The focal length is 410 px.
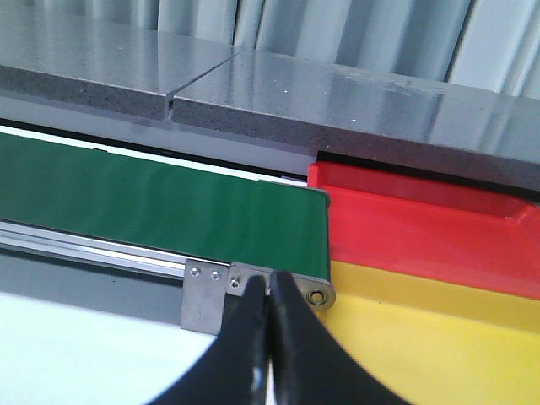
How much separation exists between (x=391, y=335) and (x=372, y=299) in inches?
1.72

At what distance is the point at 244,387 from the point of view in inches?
2.55

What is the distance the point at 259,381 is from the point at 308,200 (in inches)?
14.04

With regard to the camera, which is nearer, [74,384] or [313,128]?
[74,384]

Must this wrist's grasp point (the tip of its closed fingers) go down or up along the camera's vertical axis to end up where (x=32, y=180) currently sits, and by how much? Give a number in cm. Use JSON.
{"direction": "up", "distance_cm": 4.2}

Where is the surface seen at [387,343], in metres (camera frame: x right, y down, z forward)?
(0.102, 0.128, 0.353)

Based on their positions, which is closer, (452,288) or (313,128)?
(452,288)

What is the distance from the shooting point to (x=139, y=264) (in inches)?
12.47

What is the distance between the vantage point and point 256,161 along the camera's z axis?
2.070ft

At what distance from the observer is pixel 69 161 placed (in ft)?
1.38

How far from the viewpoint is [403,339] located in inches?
14.17

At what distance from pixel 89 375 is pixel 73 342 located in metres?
0.03

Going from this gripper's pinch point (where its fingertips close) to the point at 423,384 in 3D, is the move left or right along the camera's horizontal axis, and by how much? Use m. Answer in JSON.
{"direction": "right", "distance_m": 0.117}

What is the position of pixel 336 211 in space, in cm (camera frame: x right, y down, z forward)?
(9.2, 2.5, 55.5)

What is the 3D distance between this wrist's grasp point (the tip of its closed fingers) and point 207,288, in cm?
21.2

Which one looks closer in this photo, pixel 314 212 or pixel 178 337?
pixel 178 337

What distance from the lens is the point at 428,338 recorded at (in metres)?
0.36

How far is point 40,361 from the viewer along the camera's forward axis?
294mm

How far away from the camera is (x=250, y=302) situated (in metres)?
0.10

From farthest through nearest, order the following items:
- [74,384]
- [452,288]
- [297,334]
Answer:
[452,288] → [74,384] → [297,334]

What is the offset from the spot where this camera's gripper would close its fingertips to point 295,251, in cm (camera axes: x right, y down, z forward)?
(2.0, 1.6, 22.1)

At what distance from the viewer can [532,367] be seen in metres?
0.35

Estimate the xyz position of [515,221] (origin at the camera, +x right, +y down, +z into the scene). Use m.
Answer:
(0.353, 0.041, 0.595)

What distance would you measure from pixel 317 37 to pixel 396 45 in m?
0.23

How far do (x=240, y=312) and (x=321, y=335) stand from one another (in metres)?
0.02

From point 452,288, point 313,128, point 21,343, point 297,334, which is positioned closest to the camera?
point 297,334

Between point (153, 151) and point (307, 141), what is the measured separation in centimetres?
24.0
